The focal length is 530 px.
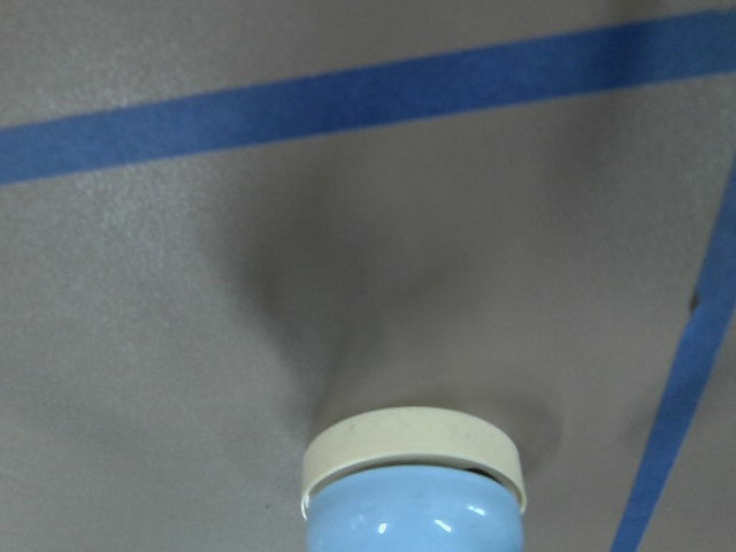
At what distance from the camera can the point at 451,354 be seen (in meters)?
0.148

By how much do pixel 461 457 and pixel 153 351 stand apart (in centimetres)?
9.3

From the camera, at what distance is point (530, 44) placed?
93 mm

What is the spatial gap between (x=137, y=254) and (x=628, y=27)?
11.0cm

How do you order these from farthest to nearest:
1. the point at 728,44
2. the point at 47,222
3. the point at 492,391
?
the point at 492,391
the point at 47,222
the point at 728,44

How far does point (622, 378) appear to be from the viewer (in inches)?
6.13

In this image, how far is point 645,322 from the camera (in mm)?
140

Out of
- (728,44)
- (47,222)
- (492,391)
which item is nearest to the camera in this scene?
(728,44)

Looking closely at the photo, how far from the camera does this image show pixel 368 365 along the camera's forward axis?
151mm

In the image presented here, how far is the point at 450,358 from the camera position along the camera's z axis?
0.149 m

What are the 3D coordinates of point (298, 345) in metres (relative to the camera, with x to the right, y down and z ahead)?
(-0.019, 0.018, 0.146)

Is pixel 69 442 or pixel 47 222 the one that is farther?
pixel 69 442

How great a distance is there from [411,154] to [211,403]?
4.03 inches

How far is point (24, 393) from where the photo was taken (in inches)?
6.35

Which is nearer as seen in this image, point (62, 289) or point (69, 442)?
point (62, 289)

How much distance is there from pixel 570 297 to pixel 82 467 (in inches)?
6.92

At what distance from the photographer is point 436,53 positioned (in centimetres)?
9.4

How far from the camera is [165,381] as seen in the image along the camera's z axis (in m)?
0.157

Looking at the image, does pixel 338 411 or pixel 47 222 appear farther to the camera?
pixel 338 411

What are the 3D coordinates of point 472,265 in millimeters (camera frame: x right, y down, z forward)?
(25, -3, 126)

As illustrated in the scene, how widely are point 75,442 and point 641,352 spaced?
18.0cm

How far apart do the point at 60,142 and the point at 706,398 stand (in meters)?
0.185

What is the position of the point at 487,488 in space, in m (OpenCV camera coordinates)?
(0.035, 0.062, 0.157)
